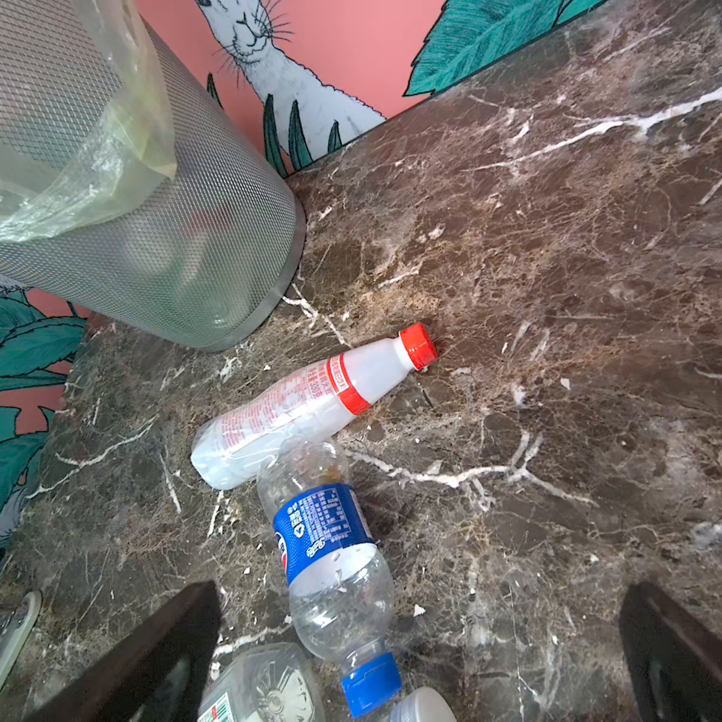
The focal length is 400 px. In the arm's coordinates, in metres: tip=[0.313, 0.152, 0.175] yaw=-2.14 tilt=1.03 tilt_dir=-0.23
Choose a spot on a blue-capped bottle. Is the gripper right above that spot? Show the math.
Blue-capped bottle: pixel (335, 565)
Going straight down, the gripper lands at: (558, 599)
Offset right in the picture ~ -0.112 m
Offset up in the picture ~ 0.017 m
Picture right, in the arm's axes = (cos(yaw), sin(yaw)) = (cos(-2.14), sin(-2.14)) = (-0.539, -0.842)
Picture up, in the arm's axes = (-sin(yaw), cos(yaw)) = (0.842, -0.539)
Move = offset right * picture right + offset up * picture up = -0.112 * (-0.539, -0.842) + 0.017 * (0.842, -0.539) = (0.075, 0.085) m
Goal = tip + move = (0.313, 0.152) + (0.075, 0.085) = (0.388, 0.237) m
Distance to move = sqrt(0.075**2 + 0.085**2) = 0.113 m
Lined up (within 0.02 m)? 0.113 >= 0.02, so no
